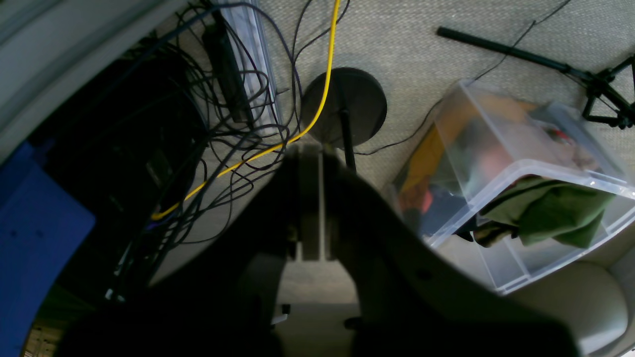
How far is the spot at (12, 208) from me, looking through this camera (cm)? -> about 10.4 centimeters
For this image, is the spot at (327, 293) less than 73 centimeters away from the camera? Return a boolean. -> false
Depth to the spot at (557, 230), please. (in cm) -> about 58.2 centimeters
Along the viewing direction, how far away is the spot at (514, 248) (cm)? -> about 82.3 centimeters
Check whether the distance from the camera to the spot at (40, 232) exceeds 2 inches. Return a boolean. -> true
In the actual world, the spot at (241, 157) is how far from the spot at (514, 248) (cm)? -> about 86.3 centimeters
